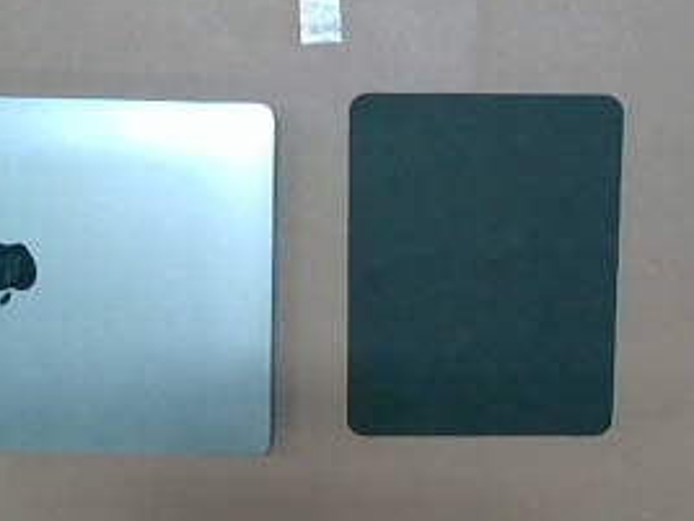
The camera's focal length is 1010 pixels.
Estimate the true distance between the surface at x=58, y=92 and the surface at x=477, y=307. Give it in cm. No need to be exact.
It's about 28 centimeters.
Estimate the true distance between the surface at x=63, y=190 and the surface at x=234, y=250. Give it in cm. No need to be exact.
It's about 11 centimeters.
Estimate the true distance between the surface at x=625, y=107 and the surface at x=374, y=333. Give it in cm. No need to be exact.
It's about 20 centimeters.
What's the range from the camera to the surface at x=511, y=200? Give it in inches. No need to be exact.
I'd estimate 24 inches.
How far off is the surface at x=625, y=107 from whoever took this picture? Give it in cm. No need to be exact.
Looks like 60 centimeters.
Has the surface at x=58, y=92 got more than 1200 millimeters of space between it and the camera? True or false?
false
